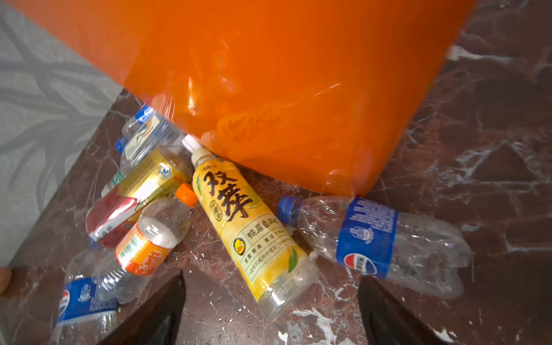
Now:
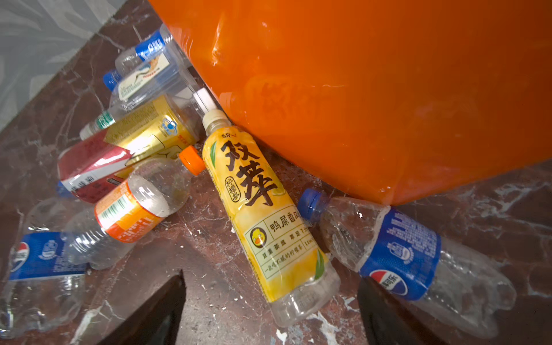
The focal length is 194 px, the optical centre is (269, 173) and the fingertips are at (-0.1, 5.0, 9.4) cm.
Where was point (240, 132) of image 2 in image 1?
[221, 162]
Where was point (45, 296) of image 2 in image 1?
[87, 336]
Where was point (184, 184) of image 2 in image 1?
[185, 216]
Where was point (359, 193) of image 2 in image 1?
[331, 190]
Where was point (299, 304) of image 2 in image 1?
[277, 295]
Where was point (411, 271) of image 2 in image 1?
[373, 249]
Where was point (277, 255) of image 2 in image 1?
[255, 258]
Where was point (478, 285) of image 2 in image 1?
[436, 249]
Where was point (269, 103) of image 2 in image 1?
[237, 134]
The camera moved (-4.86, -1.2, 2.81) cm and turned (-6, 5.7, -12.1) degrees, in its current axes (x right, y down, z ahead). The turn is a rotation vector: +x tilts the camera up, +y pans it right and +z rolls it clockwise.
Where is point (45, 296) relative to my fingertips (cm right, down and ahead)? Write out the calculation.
Same point in image 1: (87, 336)
Lens distortion: small, but non-square pixels can throw off triangulation
Depth by eye ≈ 20.1 cm
Right of the camera ≈ -23.3 cm
Down from the camera ≈ 12.0 cm
From the fingertips = (right, down, depth) − fingertips = (-23.3, 12.0, 20.1) − (-0.1, 5.0, 9.4) = (-23.2, 7.0, 10.7) cm
Would the fingertips close on that exact spot? no
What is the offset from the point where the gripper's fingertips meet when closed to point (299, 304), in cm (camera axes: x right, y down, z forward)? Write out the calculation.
Same point in image 1: (277, 295)
Lens distortion: small
With the camera's turn undone = (277, 295) rotated by (6, -5.7, 12.1) degrees = (235, 266)
Parallax in x = 235 − 299 = -64 px
Pixels from centre = 235 − 269 = -34 px
Depth = (focal length × move right − pixels from centre × move ahead) ÷ parallax = (194 × (-4.86) − (-34) × 2.81) ÷ (-64) = (-942.84 − (-95.54)) ÷ (-64) = -847.3 ÷ (-64) = 13.2 cm
Right of the camera ≈ 2.1 cm
Down from the camera ≈ 8.3 cm
From the fingertips = (right, down, depth) − fingertips = (2.1, 8.3, 13.2) − (-0.1, 5.0, 9.4) = (2.2, 3.3, 3.8) cm
Would the fingertips close on that exact spot? no
